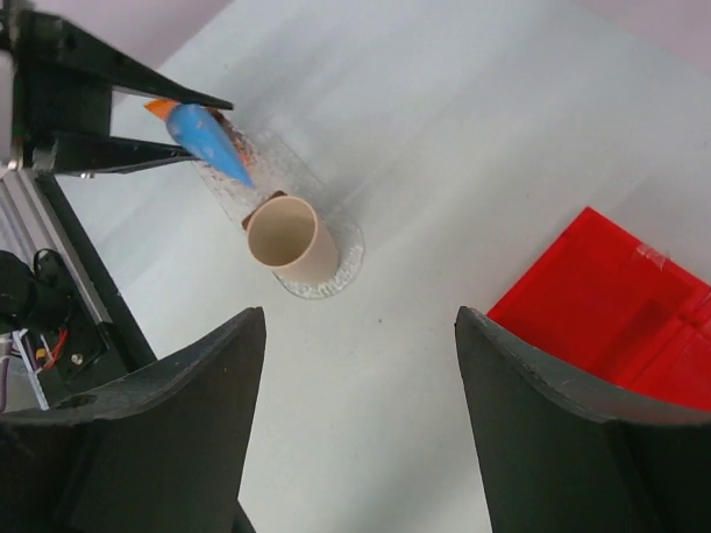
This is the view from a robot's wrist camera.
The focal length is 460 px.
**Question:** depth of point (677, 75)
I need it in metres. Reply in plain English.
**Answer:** The distance from the camera to point (677, 75) is 0.500 m.

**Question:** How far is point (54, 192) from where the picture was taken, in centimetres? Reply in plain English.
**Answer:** The camera is separated from point (54, 192) by 73.7 cm.

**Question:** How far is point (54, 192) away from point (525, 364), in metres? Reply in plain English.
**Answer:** The segment joining point (54, 192) and point (525, 364) has a length of 0.841 m.

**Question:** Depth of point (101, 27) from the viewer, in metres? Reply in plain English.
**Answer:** The range from the camera to point (101, 27) is 0.704 m.

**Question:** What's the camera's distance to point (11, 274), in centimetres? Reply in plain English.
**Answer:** The distance between the lens and point (11, 274) is 54.5 cm.

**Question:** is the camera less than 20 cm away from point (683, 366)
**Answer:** No

